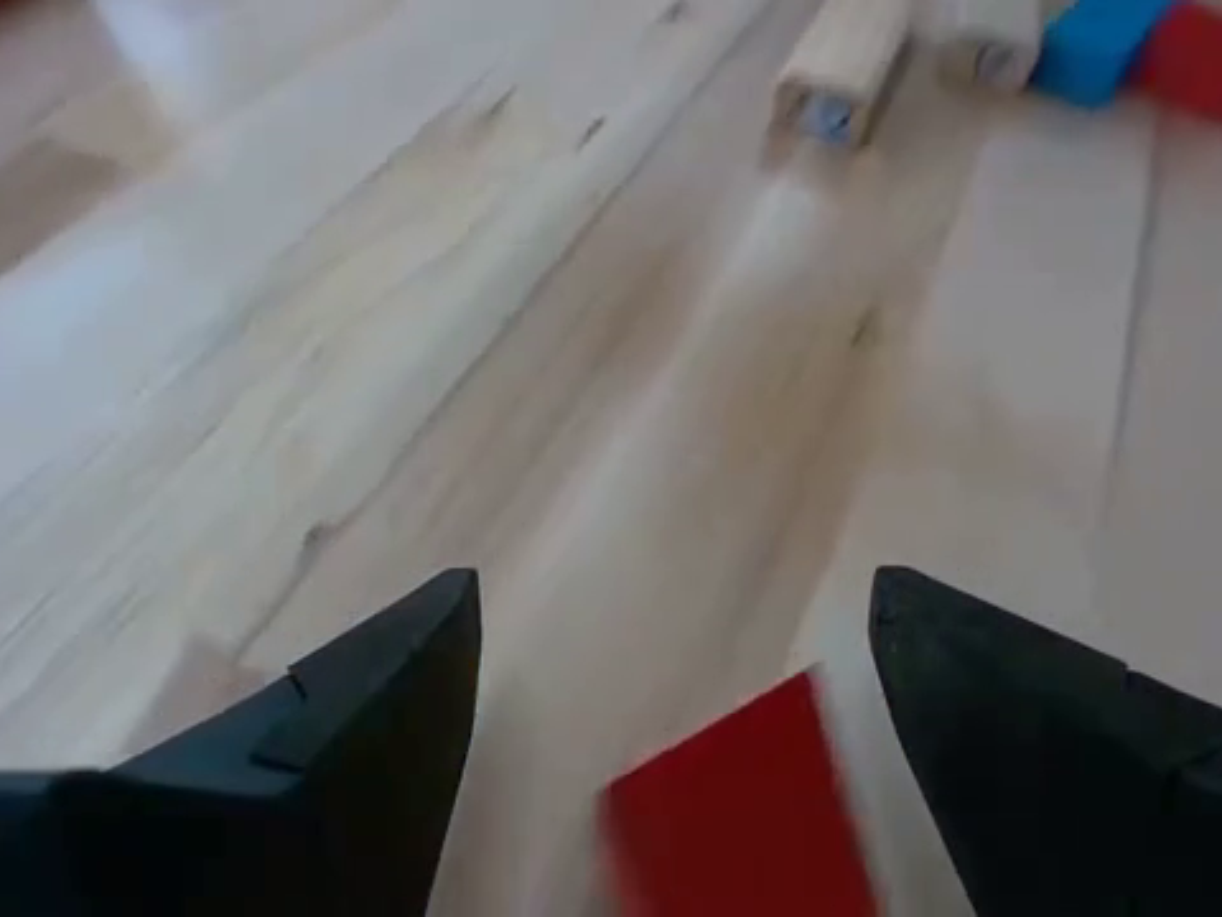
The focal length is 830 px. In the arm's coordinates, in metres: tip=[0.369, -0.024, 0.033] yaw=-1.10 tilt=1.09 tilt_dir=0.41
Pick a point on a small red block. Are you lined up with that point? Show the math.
Small red block: at (744, 803)
Spot straight below the gripper: (644, 699)
Offset right in the image ~ 0.012 m
Offset up in the image ~ -0.018 m
Image right, in the arm's axes = (cos(yaw), sin(yaw)) = (cos(-1.10), sin(-1.10)) = (0.454, -0.891)
Image up, in the arm's axes = (-sin(yaw), cos(yaw)) = (0.891, 0.454)
Move = offset right * image right + offset up * image up = 0.012 * (0.454, -0.891) + (-0.018) * (0.891, 0.454) = (-0.011, -0.019) m
Goal = tip + move = (0.369, -0.024) + (-0.011, -0.019) = (0.358, -0.043) m
Length of the move = sqrt((-0.011)**2 + (-0.019)**2) = 0.022 m
Lined up (within 0.02 m)? 0.022 >= 0.02, so no
